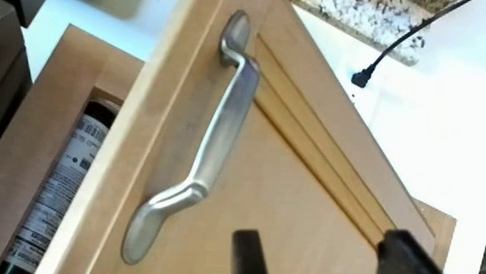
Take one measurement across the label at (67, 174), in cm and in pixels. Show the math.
Actual size ≈ 14.0 cm
Opposite edges: (18, 266), (97, 120)
Size in the image = sqrt((97 - 18)^2 + (266 - 120)^2) = 166 px
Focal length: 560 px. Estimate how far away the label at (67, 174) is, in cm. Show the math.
Distance from the camera = focal length * actual size / size in the image = 560 * 14.0 / 166 = 47.2 cm
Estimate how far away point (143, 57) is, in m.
0.808
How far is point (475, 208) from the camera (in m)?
0.891
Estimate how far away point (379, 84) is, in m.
0.908
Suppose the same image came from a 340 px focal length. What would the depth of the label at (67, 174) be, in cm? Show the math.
Distance from the camera = focal length * actual size / size in the image = 340 * 14.0 / 166 = 28.7 cm
